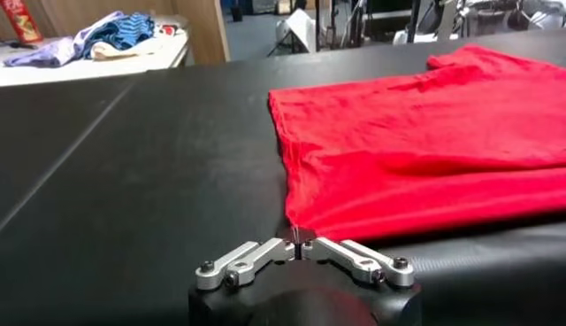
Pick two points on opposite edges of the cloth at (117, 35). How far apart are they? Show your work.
Physical size: about 19.5 cm
Edges: (84, 46), (153, 24)
Size in the image = sqrt((153 - 84)^2 + (46 - 24)^2) = 72 px
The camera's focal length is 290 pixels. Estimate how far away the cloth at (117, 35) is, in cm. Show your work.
Distance = focal length * physical size / size in the image = 290 * 19.5 / 72 = 78.5 cm
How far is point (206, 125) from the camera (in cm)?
41.8
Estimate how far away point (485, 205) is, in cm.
23.1
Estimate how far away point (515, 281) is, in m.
0.196
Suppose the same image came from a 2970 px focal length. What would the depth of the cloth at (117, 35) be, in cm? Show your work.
Distance = focal length * physical size / size in the image = 2970 * 19.5 / 72 = 804.4 cm
